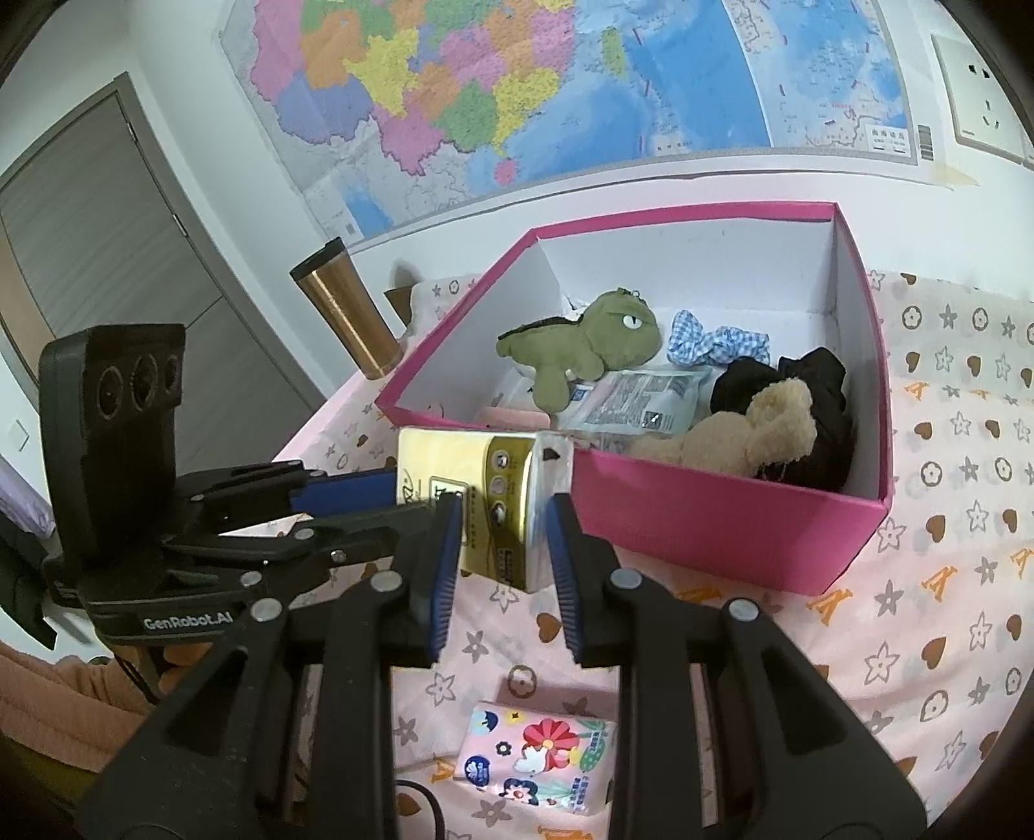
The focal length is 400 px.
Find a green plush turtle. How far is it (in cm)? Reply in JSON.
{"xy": [615, 333], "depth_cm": 29.0}
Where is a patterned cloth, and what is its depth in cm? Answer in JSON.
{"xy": [691, 345], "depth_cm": 24.9}
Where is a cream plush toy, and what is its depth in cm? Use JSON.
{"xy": [777, 430], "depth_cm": 14.3}
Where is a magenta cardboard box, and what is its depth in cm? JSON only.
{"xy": [780, 269], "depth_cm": 25.0}
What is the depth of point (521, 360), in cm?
31.1
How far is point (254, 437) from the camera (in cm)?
129.1
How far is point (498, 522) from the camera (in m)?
0.12
